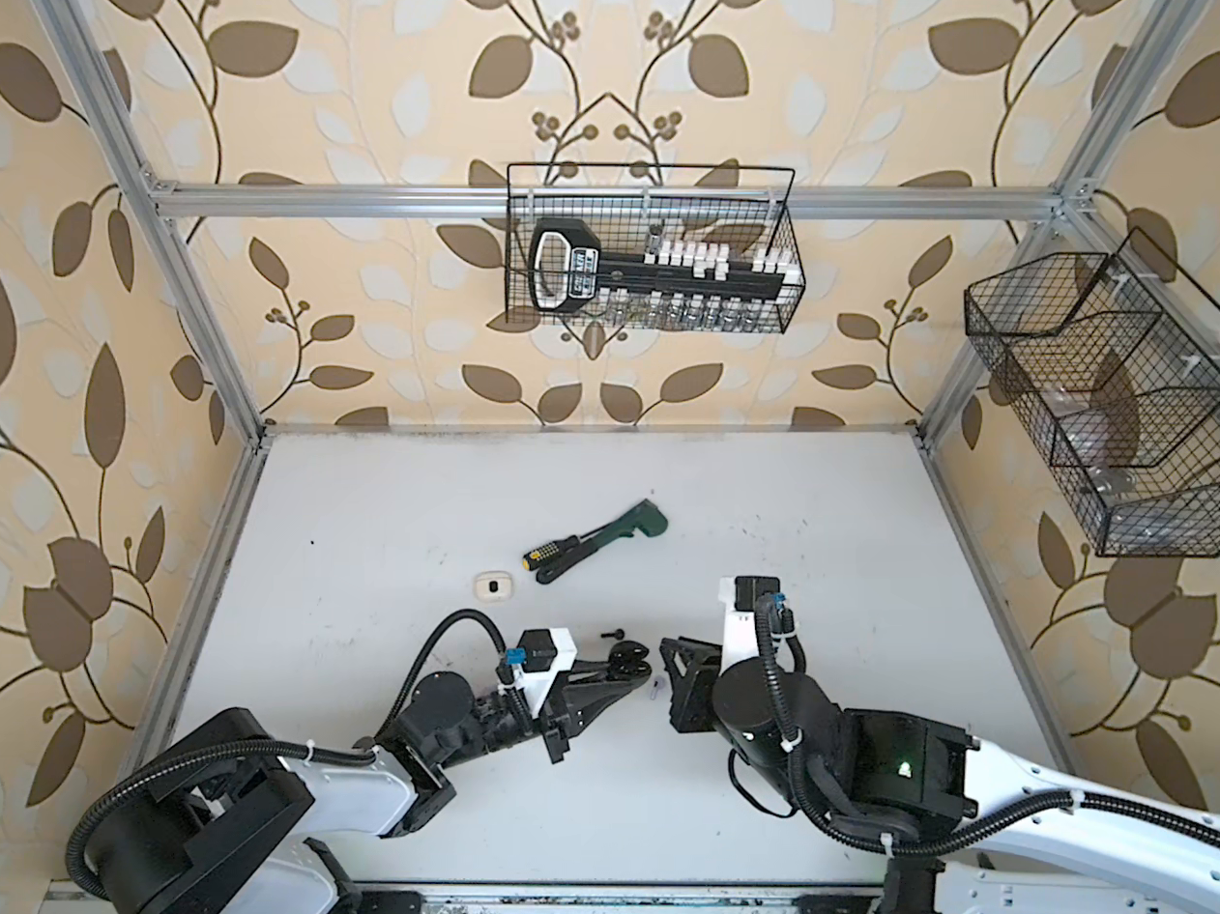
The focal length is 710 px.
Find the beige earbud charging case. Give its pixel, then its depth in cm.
(488, 586), 100.3 cm
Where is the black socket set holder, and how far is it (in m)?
(569, 269), 0.848 m
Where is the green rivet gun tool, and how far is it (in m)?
(550, 559), 1.038 m
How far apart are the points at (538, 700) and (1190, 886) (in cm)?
46.5
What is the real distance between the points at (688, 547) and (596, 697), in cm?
42.2
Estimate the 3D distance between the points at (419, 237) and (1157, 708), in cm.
107.6
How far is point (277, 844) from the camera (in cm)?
46.6
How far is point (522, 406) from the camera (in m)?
1.228
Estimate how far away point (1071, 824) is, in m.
0.453
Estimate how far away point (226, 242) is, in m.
0.997
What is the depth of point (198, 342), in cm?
109.8
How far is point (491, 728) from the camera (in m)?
0.669
